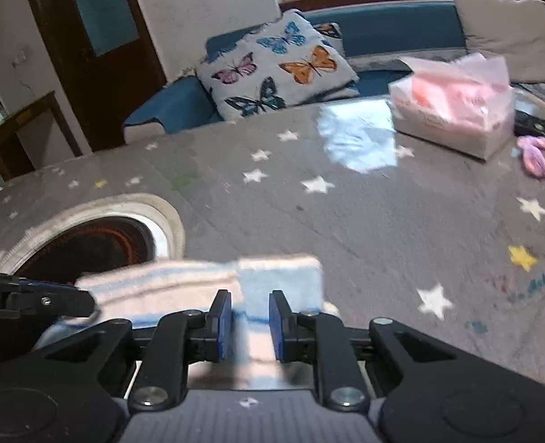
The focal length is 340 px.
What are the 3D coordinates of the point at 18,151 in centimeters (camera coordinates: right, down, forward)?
(-227.0, -63.8, 233.9)

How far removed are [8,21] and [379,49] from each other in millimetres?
2638

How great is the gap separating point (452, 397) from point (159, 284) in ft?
0.59

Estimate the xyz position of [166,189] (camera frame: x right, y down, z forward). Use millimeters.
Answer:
(-121, -37, 371)

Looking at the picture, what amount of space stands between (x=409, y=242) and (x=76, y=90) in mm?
2604

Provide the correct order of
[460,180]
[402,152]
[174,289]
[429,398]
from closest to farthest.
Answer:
[429,398] → [174,289] → [460,180] → [402,152]

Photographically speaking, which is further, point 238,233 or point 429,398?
point 238,233

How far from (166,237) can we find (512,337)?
0.939 ft

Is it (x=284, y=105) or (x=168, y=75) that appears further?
(x=168, y=75)

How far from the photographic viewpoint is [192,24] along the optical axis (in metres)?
1.67

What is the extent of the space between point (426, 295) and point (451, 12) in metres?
1.74

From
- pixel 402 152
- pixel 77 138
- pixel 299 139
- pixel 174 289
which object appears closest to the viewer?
pixel 174 289

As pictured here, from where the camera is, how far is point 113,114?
2253mm

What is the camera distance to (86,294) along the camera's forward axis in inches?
7.23

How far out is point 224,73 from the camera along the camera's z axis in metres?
1.40

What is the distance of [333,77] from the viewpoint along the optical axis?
1311 mm

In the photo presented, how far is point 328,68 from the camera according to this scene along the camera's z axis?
1.31m

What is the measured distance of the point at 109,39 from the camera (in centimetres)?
202.6

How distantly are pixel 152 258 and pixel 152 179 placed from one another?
0.16 m

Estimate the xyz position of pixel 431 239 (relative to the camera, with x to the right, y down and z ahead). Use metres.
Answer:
(0.112, 0.013, 0.217)

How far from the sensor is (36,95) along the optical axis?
2027 millimetres

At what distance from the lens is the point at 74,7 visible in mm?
1821

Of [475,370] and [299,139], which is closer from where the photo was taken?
[475,370]
